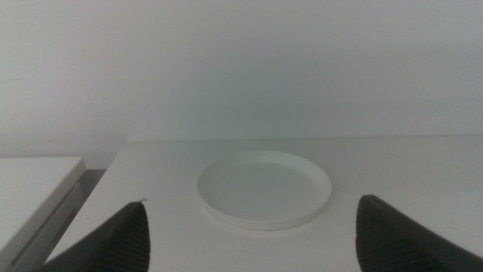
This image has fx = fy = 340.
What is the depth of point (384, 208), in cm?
10.3
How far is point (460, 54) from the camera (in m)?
0.593
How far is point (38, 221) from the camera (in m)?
0.437
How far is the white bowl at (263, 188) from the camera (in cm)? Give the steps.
Actual size ≈ 17.9 cm
Edge pixels: (198, 190), (330, 190)
Size in pixels = 330 - 198 = 132 px
Distance from the camera = focal length · actual size / size in pixels = 340 · 17.9 / 132 = 46.1 cm
